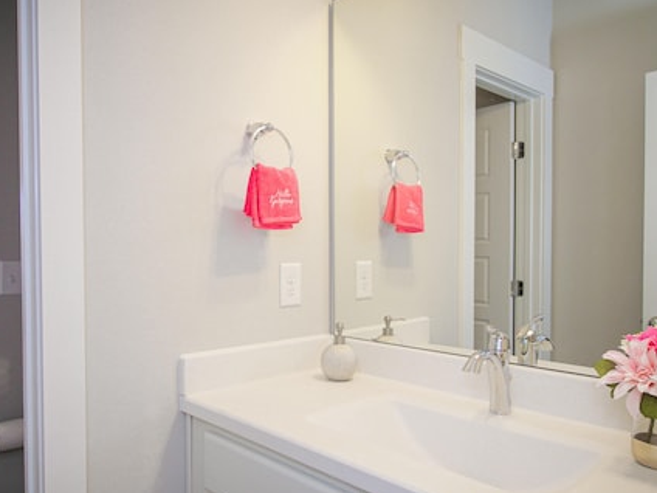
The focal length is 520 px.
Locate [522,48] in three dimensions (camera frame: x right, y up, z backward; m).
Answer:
(0.46, 0.47, -1.34)

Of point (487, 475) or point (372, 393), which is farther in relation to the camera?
point (372, 393)

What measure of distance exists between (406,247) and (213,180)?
612 millimetres

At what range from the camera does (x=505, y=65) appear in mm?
1388

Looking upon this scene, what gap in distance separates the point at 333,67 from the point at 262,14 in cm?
29

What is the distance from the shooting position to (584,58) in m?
1.25

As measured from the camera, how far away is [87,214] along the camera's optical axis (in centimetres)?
112

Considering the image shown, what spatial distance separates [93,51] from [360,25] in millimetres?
847

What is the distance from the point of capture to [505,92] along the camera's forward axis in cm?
139

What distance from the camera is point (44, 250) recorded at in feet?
3.43

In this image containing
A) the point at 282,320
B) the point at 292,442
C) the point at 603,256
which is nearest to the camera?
the point at 292,442

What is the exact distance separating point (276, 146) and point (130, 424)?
0.85 metres

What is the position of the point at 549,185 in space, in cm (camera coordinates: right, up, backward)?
(51, 14, -129)

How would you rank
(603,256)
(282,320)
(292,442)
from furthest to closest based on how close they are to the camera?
(282,320)
(603,256)
(292,442)

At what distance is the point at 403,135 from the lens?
1605mm

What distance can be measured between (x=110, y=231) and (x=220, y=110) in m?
0.45

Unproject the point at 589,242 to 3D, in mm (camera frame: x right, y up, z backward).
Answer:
(576, 6, -1228)

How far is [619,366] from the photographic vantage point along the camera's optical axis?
95 cm

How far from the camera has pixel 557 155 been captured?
128 centimetres

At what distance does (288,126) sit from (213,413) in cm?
84

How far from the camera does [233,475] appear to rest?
1125 mm

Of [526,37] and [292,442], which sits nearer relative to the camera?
[292,442]

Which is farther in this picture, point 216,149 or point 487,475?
point 216,149
